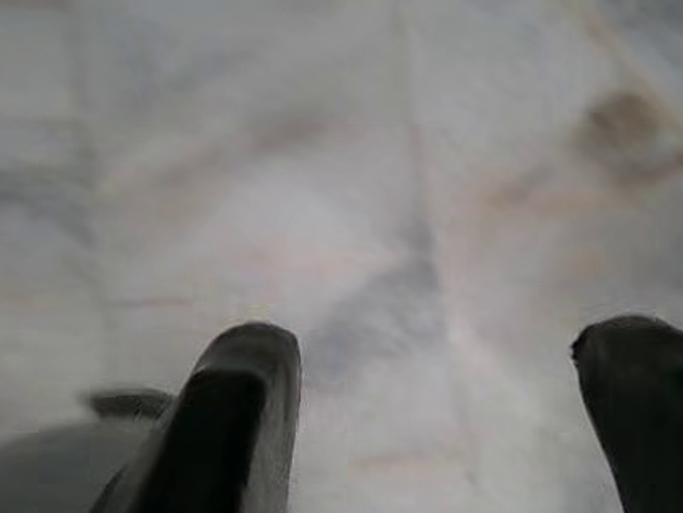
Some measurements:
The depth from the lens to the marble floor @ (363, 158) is 643 mm.
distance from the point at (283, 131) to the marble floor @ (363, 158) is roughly 83 mm
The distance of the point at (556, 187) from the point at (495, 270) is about 107 mm.
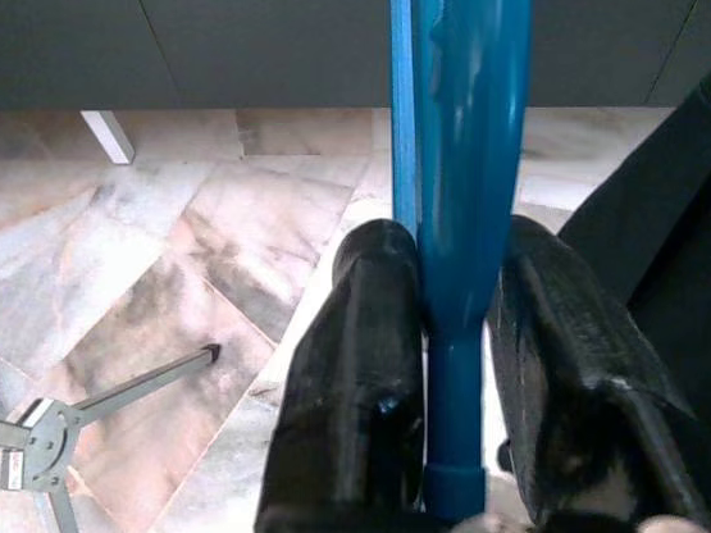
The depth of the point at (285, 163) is 1140 mm.
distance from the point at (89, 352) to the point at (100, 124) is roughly 470 mm
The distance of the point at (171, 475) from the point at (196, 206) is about 537 mm.
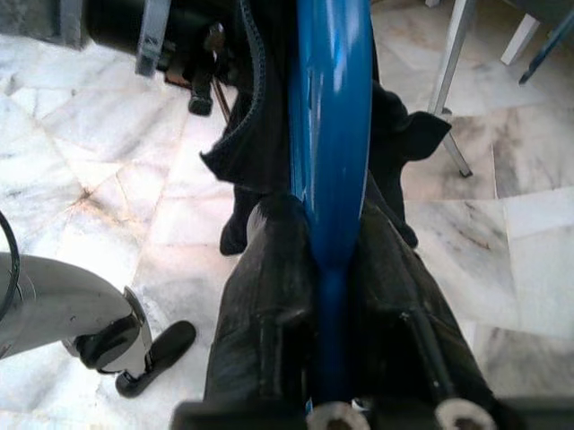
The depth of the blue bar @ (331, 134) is 60 mm.
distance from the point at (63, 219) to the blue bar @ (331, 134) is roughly 1145 mm
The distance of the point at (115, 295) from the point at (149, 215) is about 605 mm.
